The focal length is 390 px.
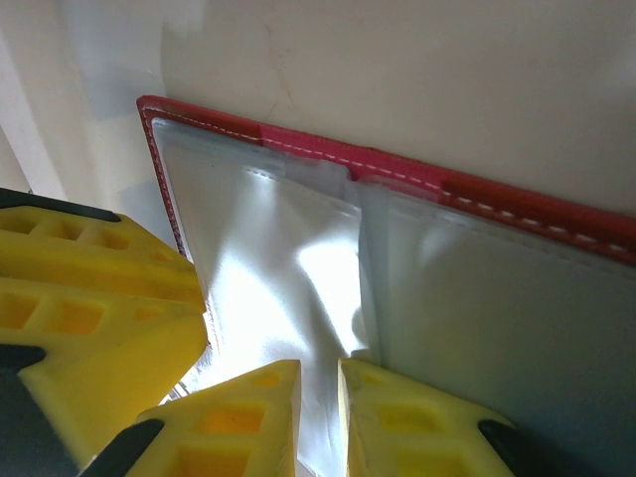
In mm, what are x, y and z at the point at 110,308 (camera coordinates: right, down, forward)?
(-48, 16, 91)

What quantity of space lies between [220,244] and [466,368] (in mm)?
67

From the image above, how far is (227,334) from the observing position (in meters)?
0.124

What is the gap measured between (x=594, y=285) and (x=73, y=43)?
197 mm

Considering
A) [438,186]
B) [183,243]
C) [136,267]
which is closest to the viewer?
[438,186]

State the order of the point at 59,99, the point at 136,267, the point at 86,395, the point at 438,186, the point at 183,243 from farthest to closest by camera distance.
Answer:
the point at 59,99 > the point at 183,243 > the point at 136,267 > the point at 86,395 > the point at 438,186

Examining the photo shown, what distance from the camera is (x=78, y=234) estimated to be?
0.381 feet

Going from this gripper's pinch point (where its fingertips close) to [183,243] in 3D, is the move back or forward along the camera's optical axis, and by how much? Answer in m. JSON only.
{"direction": "forward", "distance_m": 0.042}

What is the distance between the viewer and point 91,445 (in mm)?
83

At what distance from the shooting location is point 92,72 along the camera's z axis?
156 millimetres

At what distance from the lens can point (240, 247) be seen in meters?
0.099

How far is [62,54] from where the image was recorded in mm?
178

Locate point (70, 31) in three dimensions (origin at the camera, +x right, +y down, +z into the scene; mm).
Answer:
(-100, -84, 157)

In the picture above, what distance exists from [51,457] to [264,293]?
0.056m

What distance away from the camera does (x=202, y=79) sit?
97mm

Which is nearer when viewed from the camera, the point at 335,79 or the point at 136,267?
the point at 335,79

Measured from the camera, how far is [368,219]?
6.9 cm

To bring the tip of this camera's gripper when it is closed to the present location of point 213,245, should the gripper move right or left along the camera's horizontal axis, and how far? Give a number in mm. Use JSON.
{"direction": "left", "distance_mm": 30}

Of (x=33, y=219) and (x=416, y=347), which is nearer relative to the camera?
(x=416, y=347)

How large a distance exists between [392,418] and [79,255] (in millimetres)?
89

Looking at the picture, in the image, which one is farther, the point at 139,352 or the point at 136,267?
the point at 136,267

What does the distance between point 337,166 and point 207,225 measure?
50 millimetres

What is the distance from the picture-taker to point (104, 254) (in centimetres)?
10.8

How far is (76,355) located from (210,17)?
7.6cm

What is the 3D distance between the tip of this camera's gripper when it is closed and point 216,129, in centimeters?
6.5

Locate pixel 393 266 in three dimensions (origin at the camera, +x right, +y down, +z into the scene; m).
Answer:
(0.014, 0.005, 0.070)

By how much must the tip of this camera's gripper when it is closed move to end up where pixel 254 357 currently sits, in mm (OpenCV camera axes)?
(-20, 2, 24)
